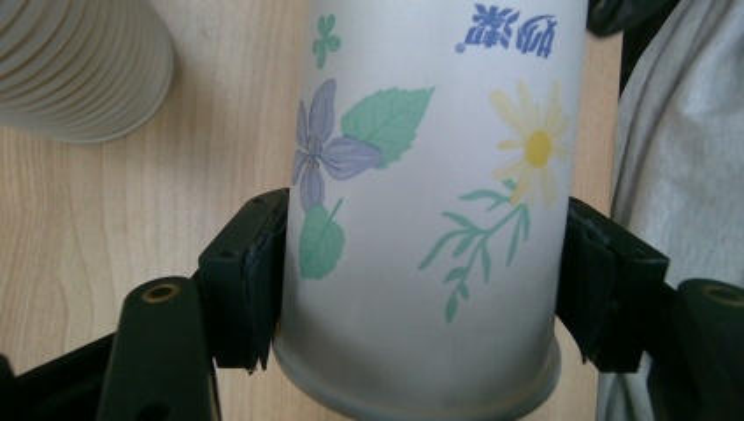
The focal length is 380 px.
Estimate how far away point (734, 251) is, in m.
0.177
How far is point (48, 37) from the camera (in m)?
0.097
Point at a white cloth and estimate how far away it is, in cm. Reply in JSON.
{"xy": [678, 202], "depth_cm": 18.1}
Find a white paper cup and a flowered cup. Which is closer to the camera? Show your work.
White paper cup: at (83, 90), depth ≈ 12.1 cm
Flowered cup: at (437, 109), depth ≈ 5.2 cm
Compare the depths: 5.2 < 12.1
Closer: flowered cup
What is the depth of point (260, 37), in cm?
17.1
